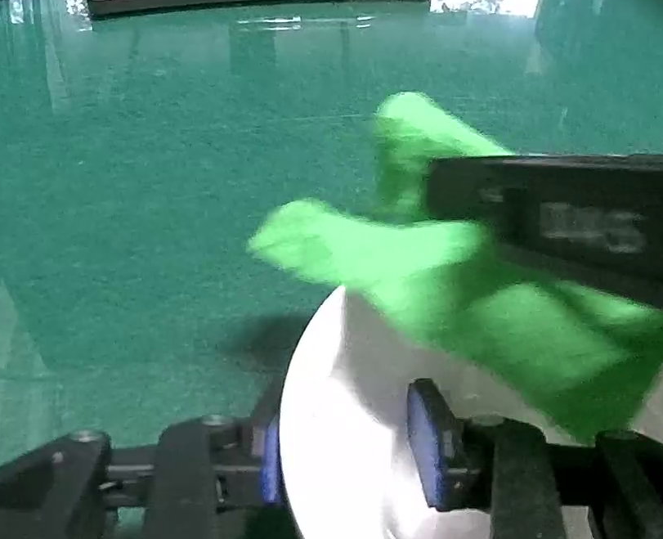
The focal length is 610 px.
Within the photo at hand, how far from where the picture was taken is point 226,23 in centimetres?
32.3

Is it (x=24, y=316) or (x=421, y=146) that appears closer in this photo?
(x=421, y=146)

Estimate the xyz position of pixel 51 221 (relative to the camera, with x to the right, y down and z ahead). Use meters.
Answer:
(-0.110, -0.018, 0.221)

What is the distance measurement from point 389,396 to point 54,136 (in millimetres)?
199

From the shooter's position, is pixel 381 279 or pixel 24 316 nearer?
pixel 381 279

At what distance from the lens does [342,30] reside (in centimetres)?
32.3

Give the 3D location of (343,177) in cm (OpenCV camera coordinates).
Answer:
(0.5, -3.7, 24.5)

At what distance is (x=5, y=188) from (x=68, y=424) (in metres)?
0.118

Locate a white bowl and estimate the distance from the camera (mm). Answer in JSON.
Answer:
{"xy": [346, 379], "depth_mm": 139}

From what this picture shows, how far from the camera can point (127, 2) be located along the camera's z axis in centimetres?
32.1

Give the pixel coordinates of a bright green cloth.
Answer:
[476,289]

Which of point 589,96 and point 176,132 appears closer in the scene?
point 176,132

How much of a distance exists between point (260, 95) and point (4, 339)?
0.161m

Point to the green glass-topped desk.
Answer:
[60,173]

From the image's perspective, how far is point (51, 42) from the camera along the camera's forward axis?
12.09 inches

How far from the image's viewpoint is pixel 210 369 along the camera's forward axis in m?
0.186

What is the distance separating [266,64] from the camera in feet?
0.971

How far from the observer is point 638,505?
0.069 meters

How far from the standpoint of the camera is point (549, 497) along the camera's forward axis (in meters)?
0.075

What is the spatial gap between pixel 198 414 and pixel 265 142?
127mm
